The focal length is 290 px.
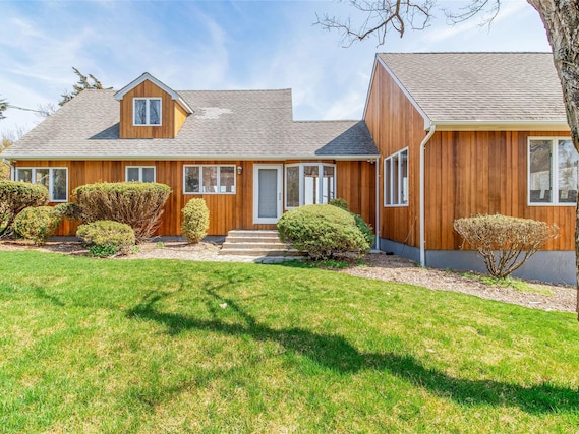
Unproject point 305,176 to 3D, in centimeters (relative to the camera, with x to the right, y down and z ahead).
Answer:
(61, -153, 1106)

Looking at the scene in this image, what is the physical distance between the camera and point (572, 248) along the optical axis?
7.44 meters

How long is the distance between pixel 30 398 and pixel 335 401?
2226 mm

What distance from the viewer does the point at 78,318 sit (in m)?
3.47

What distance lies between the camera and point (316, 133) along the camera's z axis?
12.3 meters

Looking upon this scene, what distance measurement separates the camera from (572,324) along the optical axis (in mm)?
3967

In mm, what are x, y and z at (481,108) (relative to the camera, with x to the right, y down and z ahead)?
(4804, -2723, 7463)

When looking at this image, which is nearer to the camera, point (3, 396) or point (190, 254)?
point (3, 396)

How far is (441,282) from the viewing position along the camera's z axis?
6.11 m

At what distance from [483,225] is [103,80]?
1127 inches

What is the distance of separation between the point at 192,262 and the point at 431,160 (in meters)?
6.32

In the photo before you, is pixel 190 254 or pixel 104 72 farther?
pixel 104 72

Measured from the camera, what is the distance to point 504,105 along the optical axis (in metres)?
7.56

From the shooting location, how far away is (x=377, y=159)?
10946mm

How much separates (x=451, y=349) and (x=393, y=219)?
272 inches

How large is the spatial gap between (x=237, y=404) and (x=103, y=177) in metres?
11.1

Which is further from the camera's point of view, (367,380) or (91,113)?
(91,113)

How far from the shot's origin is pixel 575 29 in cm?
219

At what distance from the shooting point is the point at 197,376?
2.43 meters

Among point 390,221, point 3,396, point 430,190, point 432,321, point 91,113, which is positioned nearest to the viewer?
point 3,396

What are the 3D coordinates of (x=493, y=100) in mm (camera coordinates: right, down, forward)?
(5310, -3057, 7801)

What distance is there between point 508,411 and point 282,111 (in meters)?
13.1

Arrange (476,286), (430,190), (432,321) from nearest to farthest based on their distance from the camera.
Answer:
(432,321) → (476,286) → (430,190)
